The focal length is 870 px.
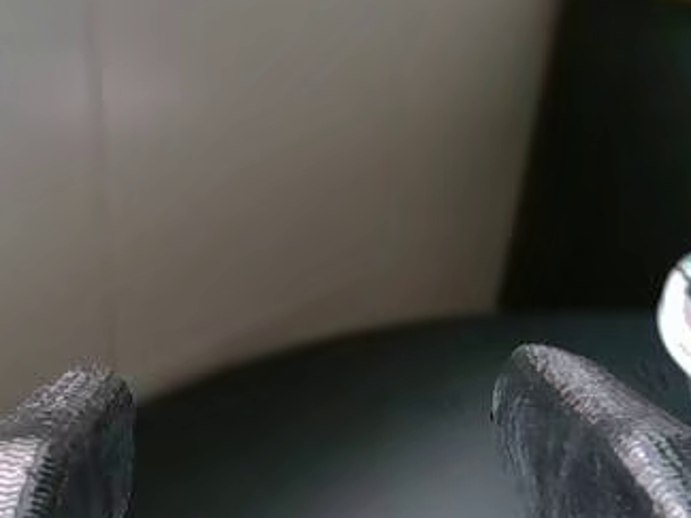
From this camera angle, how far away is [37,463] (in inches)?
2.66

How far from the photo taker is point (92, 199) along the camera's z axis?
0.328 m

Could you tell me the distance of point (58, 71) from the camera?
11.75 inches

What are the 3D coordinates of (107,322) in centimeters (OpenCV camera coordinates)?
(-10.1, 2.7, 35.5)

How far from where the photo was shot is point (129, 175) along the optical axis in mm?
339

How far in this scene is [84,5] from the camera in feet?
0.976

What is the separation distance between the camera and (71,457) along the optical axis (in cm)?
7.1

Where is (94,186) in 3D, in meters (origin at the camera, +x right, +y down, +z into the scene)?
(-0.097, -0.028, 0.328)

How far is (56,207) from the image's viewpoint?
316 millimetres

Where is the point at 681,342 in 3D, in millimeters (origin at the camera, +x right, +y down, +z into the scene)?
(128, 33, 346)

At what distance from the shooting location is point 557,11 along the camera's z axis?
0.602 m

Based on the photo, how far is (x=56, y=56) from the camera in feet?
0.970
